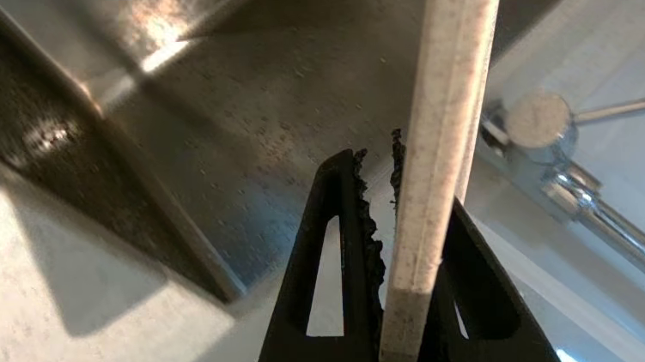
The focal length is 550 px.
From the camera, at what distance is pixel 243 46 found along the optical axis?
46.0 cm

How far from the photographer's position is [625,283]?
450 mm

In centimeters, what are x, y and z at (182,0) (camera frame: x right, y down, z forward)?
(-10.9, -14.1, 43.5)

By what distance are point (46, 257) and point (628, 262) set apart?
0.43 meters

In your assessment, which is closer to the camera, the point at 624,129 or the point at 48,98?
the point at 48,98

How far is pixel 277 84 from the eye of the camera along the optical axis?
1.472 ft

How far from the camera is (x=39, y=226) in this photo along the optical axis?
0.18 meters

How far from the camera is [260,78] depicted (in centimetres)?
45.2

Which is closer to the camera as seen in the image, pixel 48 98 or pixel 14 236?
pixel 14 236

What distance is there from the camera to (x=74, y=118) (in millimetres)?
385

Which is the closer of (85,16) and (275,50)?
(85,16)

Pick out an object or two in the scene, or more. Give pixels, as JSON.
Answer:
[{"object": "board", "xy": [445, 101]}]

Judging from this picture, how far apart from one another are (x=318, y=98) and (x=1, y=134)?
0.902ft

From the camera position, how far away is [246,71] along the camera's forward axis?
45.4 centimetres

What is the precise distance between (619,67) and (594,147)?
9.0 cm

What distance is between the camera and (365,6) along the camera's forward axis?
463 mm

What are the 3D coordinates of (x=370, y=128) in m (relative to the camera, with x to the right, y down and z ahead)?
(0.037, -0.040, 0.427)

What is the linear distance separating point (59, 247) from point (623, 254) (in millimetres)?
396
